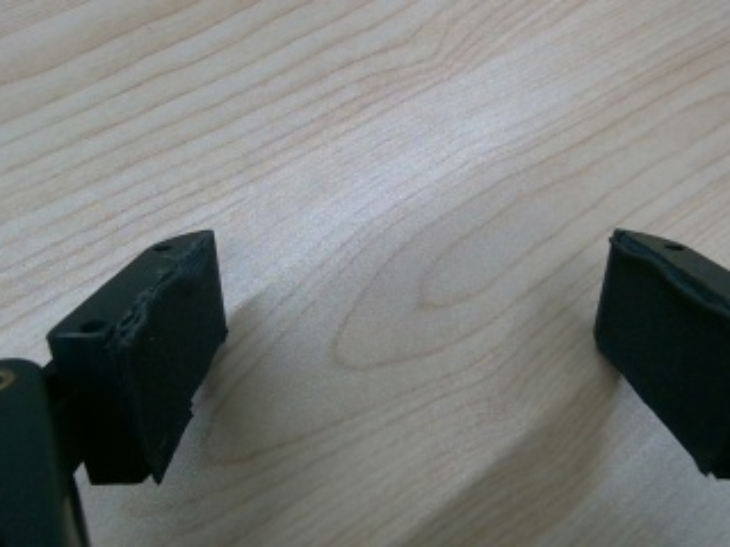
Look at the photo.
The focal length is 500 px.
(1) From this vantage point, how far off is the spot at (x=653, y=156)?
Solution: About 4.8 in
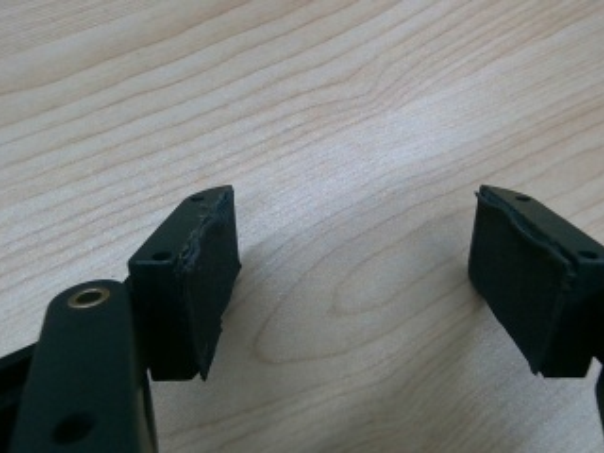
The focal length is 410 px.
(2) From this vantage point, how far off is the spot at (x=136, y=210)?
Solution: About 4.6 in
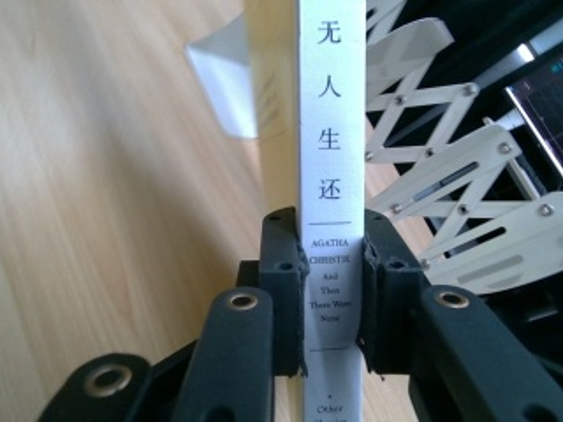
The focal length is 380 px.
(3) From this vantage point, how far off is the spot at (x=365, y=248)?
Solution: About 3.2 in
